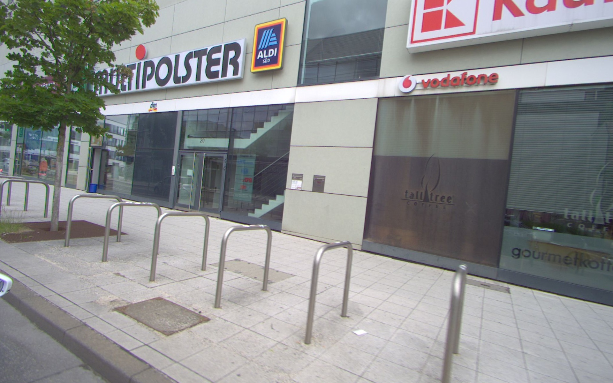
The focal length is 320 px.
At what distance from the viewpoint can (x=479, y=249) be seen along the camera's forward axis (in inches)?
266

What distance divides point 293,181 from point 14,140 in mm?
23229

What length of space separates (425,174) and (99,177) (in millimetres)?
16268

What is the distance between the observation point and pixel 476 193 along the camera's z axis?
269 inches

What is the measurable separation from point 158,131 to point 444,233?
11473 millimetres

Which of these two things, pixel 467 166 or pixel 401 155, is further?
pixel 401 155

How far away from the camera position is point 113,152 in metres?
19.9

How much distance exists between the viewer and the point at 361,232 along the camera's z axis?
809 cm

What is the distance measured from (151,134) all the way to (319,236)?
9.00 metres

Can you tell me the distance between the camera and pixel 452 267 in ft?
22.7

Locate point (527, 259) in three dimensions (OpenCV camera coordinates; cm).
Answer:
(440, 115, 630)

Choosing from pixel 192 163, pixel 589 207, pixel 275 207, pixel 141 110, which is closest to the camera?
pixel 589 207

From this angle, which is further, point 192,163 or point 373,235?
point 192,163

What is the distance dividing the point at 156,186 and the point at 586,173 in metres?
13.4

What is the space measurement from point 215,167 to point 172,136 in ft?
7.33

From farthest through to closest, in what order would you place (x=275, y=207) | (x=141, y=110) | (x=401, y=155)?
1. (x=141, y=110)
2. (x=275, y=207)
3. (x=401, y=155)

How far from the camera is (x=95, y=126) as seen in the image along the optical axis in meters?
6.67

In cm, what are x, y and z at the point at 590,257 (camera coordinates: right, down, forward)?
(519, 102, 578)

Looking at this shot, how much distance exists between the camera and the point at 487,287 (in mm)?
6015

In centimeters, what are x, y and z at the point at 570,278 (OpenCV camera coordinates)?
(495, 143, 595)

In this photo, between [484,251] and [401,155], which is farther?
[401,155]

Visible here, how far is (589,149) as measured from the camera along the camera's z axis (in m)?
5.93

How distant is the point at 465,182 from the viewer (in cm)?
694
